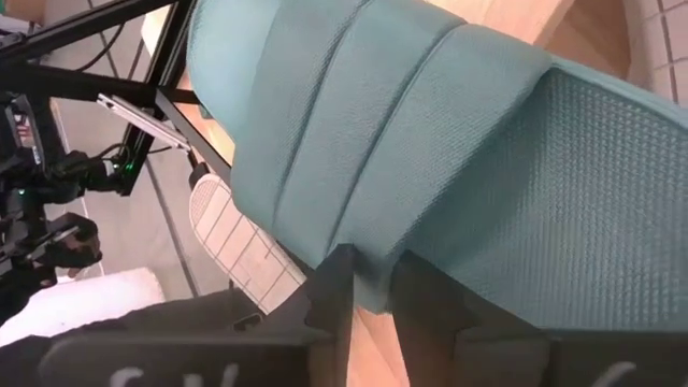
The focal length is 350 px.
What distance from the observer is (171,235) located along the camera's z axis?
2.571m

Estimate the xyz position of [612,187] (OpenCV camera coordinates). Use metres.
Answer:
(0.067, -0.002, 0.085)

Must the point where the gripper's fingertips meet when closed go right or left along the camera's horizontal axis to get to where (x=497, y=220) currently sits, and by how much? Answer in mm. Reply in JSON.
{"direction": "right", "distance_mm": 35}

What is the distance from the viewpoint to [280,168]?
0.383 feet

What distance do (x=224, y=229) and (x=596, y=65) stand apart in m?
0.371

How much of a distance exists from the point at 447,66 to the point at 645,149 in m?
0.049

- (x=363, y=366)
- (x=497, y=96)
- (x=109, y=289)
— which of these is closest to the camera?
(x=497, y=96)

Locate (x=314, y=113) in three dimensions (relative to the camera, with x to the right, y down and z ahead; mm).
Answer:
(-8, -25, 105)

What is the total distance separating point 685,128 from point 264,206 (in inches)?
4.59

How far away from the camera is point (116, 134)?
3.143m

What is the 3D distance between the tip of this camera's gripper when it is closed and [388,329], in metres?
0.263

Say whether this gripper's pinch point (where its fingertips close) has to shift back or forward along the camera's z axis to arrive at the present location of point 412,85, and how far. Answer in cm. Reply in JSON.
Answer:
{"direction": "back", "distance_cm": 2.0}

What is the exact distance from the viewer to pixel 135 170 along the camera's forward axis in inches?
28.64

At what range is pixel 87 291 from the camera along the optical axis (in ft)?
7.860

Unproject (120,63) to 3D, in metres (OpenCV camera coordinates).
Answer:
(-1.925, -1.156, 3.026)

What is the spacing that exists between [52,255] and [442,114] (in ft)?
2.256

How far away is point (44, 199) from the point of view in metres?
0.615

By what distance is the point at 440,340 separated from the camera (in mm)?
66

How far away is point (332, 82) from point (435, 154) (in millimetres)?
36

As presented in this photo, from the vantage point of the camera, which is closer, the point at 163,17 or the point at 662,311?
the point at 662,311

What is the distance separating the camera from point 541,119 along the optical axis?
0.290 ft

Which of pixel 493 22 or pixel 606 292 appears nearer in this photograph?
pixel 606 292

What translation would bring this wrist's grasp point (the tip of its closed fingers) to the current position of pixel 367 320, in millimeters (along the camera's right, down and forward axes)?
(16, 110, 251)

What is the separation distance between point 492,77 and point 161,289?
313.6cm

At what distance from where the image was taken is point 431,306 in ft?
0.230

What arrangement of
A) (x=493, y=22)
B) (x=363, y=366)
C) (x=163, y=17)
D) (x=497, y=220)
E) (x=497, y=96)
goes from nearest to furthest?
(x=497, y=96), (x=497, y=220), (x=493, y=22), (x=363, y=366), (x=163, y=17)

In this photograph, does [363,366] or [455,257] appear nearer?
[455,257]
